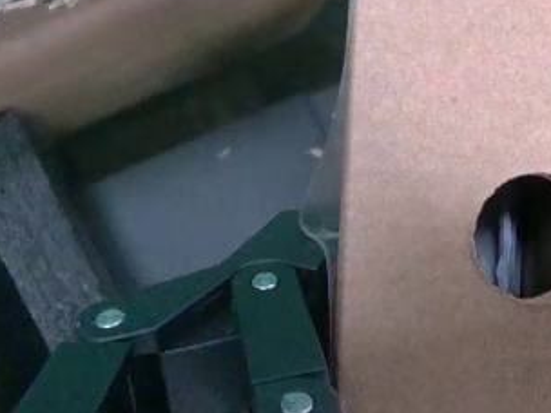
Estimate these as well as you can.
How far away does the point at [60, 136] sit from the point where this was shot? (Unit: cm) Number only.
52.3
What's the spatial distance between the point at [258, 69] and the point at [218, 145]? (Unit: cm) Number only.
5.6
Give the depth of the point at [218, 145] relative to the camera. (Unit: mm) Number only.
534
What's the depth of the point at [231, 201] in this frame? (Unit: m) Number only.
0.535
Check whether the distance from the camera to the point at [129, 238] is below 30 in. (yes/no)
yes
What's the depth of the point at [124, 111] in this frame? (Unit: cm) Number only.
52.9
